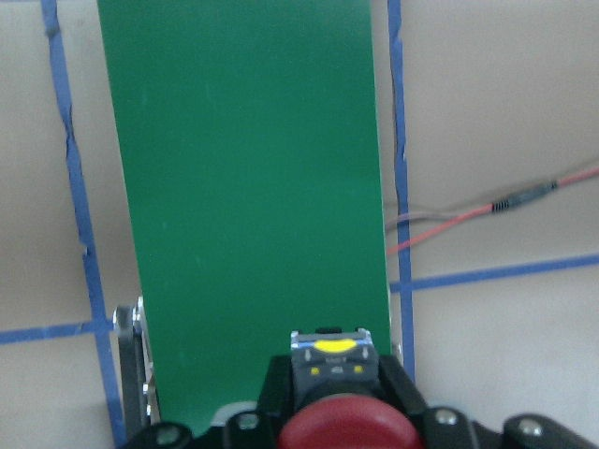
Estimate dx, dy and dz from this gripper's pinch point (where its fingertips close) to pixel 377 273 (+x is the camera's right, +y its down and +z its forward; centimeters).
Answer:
(3.6, -2.7, 11.3)

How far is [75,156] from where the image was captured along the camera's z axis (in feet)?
1.003

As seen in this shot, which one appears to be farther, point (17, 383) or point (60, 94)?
point (17, 383)

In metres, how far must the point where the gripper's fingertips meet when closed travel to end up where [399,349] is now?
0.217

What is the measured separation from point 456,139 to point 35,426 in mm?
394

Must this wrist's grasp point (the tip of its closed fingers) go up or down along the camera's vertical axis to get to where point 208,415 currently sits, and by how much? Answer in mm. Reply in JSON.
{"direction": "down", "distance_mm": 62}

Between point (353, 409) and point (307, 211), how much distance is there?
0.161m

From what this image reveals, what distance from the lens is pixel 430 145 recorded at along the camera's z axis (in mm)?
341

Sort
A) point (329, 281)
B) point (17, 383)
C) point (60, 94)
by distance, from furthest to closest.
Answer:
point (17, 383)
point (60, 94)
point (329, 281)

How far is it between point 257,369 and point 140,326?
83 millimetres

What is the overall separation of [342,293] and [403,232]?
10.1 centimetres

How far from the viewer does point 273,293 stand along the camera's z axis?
0.268 metres

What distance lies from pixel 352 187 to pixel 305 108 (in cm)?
5.4

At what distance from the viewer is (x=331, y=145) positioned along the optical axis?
0.258 meters

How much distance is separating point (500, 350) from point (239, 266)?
255mm

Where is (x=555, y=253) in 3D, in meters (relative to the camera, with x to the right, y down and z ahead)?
(0.217, 0.025, 0.372)

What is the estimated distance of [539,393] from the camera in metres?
0.391

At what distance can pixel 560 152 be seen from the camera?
0.358 meters

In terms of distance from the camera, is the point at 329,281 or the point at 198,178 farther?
the point at 329,281

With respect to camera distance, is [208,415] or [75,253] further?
[75,253]

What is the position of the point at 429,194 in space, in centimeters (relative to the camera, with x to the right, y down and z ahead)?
(10.2, -2.4, 34.7)

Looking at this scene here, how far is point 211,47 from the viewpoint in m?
0.241

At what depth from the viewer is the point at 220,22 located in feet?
0.786

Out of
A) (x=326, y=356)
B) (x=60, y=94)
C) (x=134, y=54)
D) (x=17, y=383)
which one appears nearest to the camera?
(x=326, y=356)

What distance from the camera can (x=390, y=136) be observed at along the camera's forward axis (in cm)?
33.6

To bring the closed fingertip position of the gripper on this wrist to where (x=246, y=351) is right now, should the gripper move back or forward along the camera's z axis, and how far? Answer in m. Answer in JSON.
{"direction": "forward", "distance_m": 0.110}

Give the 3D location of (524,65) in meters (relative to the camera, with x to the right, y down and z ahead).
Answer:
(0.176, -0.126, 0.342)
